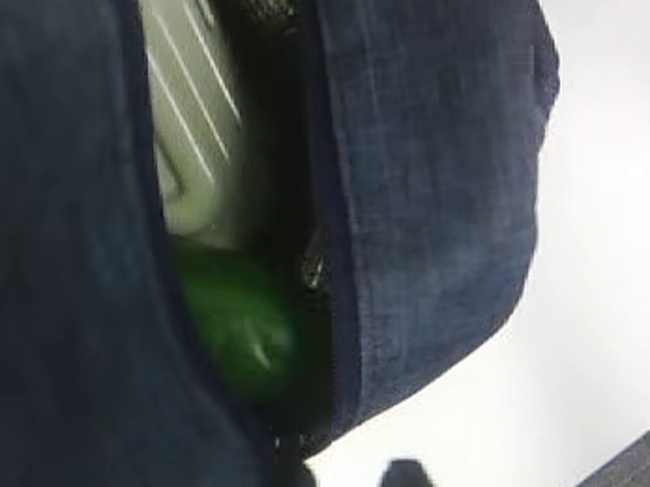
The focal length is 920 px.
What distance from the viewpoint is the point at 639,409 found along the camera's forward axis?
1.442ft

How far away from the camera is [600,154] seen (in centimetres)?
45.3

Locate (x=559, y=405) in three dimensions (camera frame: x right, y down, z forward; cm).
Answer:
(10.7, 7.4, 41.8)

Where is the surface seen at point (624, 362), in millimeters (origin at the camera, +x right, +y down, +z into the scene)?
(144, 57, 439)

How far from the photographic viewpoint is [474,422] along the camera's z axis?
1.303 feet

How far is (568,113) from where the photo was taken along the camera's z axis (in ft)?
1.470

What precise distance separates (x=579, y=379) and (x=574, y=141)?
11.4 cm

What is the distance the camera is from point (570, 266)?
1.423 ft

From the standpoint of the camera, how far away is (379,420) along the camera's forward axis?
37.9cm

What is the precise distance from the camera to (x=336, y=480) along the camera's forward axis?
0.366 m

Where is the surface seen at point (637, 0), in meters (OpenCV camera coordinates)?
(0.161, -0.124, 0.482)

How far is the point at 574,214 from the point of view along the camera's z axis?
0.440 metres

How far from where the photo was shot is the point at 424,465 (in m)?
0.383
